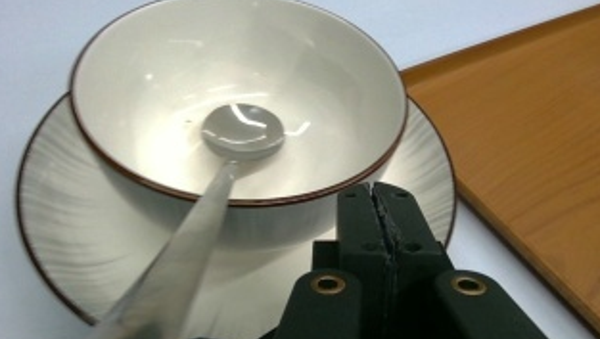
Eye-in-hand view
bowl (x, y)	[169, 48]
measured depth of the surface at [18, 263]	0.18 m
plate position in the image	[54, 221]
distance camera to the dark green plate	not visible
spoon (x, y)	[242, 135]
